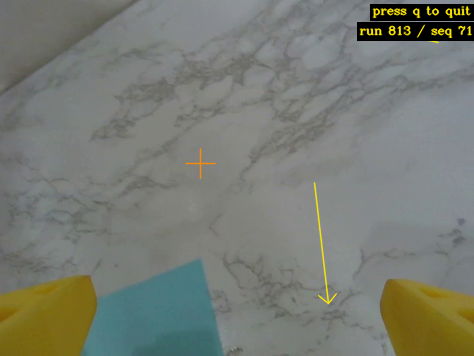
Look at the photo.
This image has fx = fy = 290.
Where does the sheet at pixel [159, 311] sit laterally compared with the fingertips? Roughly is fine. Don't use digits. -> Six centimetres left
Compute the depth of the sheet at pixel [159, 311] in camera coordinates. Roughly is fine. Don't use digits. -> Twenty-two centimetres
